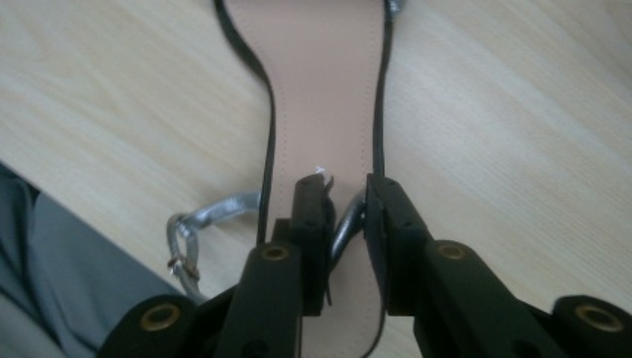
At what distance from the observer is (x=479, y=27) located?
0.163m

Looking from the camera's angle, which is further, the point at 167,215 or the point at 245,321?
the point at 167,215

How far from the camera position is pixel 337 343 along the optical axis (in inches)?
5.79

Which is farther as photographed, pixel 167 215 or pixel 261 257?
pixel 167 215

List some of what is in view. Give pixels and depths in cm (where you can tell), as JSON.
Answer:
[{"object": "silver ankle strap", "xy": [343, 224]}, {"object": "tan insole", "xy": [321, 90], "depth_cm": 16.3}]

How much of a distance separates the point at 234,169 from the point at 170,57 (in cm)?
6.9

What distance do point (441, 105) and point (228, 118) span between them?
0.114 meters

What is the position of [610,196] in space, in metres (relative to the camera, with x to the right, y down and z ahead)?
(0.157, 0.009, 0.171)

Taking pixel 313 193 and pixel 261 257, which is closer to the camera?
pixel 261 257

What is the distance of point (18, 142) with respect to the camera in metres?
0.181

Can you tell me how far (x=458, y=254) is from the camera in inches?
2.80

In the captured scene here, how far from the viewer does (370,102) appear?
16.1 cm

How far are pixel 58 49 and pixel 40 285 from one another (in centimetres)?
14.0

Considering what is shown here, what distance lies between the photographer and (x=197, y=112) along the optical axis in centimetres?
17.7

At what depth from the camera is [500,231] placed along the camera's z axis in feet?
0.576

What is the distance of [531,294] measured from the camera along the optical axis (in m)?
0.178

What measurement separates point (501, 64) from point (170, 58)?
0.571 feet

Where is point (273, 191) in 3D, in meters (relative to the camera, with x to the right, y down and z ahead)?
(-0.020, 0.006, 0.152)
